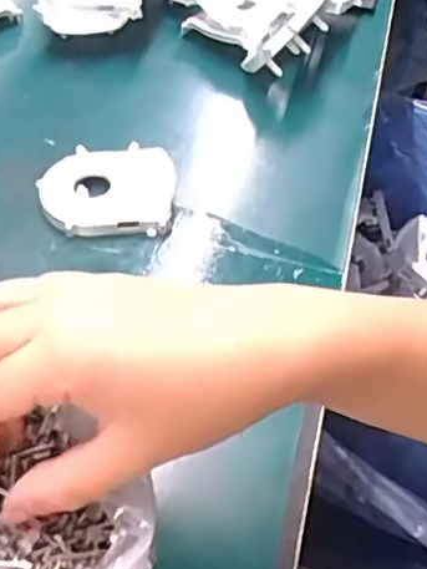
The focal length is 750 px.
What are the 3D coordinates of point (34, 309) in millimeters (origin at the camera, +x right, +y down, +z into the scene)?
(-62, 8, 267)

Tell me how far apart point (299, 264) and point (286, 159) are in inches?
3.92

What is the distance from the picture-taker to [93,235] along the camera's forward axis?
45.7cm

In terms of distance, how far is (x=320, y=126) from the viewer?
0.544 m

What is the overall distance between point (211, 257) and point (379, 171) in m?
0.451

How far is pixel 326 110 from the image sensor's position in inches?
21.85

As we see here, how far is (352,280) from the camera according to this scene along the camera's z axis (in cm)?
85.9

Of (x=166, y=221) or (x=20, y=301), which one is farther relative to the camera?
(x=166, y=221)

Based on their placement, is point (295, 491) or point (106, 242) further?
point (106, 242)

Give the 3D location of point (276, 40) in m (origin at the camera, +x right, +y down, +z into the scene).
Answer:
(0.045, -0.174, 0.517)

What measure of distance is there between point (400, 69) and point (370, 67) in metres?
0.481

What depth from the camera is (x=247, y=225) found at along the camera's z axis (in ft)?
1.547

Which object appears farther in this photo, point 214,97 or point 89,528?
point 214,97

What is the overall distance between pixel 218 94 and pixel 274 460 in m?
0.300

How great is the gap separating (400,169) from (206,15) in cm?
35.4

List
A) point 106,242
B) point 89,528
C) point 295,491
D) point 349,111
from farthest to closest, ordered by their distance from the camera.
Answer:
point 349,111 > point 106,242 > point 295,491 > point 89,528

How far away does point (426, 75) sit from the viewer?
1032 millimetres

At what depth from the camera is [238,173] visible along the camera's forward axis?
51.0 cm

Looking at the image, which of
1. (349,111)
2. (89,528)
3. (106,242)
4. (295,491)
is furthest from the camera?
(349,111)

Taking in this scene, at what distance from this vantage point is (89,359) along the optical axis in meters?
0.241

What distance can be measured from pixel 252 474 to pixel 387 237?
0.545 m

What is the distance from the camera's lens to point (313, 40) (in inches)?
22.16

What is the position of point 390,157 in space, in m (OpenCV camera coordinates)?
(0.198, -0.142, 0.818)
